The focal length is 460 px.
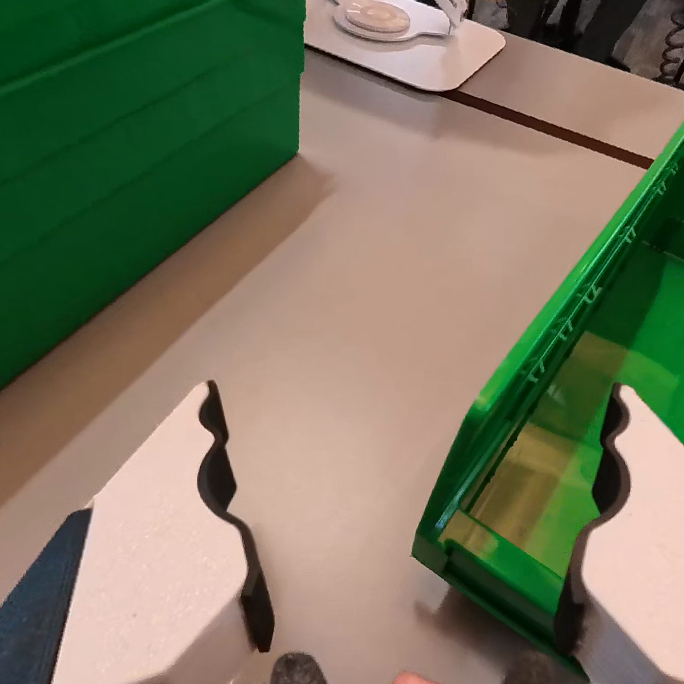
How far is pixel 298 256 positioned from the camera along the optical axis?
29.4 cm

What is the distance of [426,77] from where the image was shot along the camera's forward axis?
443mm

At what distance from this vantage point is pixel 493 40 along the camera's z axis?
50.4cm

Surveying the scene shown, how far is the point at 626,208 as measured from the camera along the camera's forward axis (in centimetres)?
15.6

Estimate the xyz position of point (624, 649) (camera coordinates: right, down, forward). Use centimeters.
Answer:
(3.8, 4.2, 5.2)

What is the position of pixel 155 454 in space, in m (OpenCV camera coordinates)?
(-0.037, 0.024, 0.100)

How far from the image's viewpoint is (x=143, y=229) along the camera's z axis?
26.6 cm

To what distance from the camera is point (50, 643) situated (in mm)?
63

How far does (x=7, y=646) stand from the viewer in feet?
0.208

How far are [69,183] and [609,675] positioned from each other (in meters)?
0.247

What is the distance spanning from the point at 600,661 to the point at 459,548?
7.6 cm

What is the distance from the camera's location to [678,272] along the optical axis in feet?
0.946

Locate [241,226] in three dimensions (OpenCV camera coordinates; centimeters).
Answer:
(-5.7, -6.6, 31.0)

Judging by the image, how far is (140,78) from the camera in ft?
0.763
